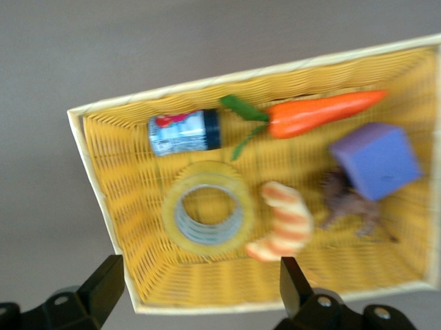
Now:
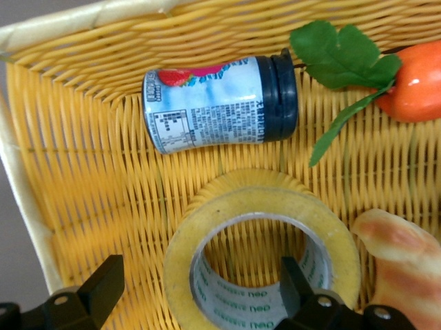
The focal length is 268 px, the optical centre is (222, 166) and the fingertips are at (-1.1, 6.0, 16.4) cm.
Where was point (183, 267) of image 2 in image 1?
[171, 210]
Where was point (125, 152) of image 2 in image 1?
[137, 153]
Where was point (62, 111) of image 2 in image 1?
[106, 136]
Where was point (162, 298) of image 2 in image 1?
[161, 233]
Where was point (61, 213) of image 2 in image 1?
[109, 187]
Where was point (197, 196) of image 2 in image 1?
[178, 176]
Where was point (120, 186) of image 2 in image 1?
[135, 171]
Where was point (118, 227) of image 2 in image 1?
[135, 193]
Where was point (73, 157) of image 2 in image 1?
[112, 158]
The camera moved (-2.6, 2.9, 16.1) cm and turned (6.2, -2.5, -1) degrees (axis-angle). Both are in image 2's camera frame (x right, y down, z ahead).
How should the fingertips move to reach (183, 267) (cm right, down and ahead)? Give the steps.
In image 1: (171, 210)
Lens distortion: small
With the camera's turn undone = (171, 210) rotated by (-6.2, 2.5, 1) degrees = (181, 239)
Disparity in y = 239 - 267 = -28 px
Pixels from centre = 239 - 166 = 73 px
Depth = (focal length * move down - pixels from centre * move ahead) / disparity = (268 * 2.9 - 73 * 16.1) / (-28) = (777.2 - 1175.3) / (-28) = -398.1 / (-28) = 14.2 cm
Right of the camera = (x - centre x) * depth / focal length = (183 - 222) * 14.2 / 268 = -2.1 cm
Down from the camera = (y - centre y) * depth / focal length = (267 - 166) * 14.2 / 268 = 5.4 cm
From the fingertips = (right, down, depth) - fingertips = (-2.1, 5.4, 14.2) - (-1.1, 6.0, 16.4) = (-1.0, -0.6, -2.2) cm
Would the fingertips close on that exact spot? yes
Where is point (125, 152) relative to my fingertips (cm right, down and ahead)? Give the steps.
In image 1: (137, 153)
Lens distortion: small
With the camera's turn undone = (137, 153) rotated by (-6.2, 2.5, 1) degrees = (150, 181)
Disparity in y = 181 - 152 = 29 px
Pixels from centre = 181 - 166 = 15 px
Depth = (focal length * move down - pixels from centre * move ahead) / disparity = (268 * 2.9 - 15 * 16.1) / 29 = (777.2 - 241.5) / 29 = 535.7 / 29 = 18.5 cm
Right of the camera = (x - centre x) * depth / focal length = (125 - 222) * 18.5 / 268 = -6.7 cm
Down from the camera = (y - centre y) * depth / focal length = (152 - 166) * 18.5 / 268 = -1.0 cm
From the fingertips = (right, down, depth) - fingertips = (-6.7, -1.0, 18.5) - (-1.1, 6.0, 16.4) = (-5.6, -7.0, 2.1) cm
Would the fingertips close on that exact spot? no
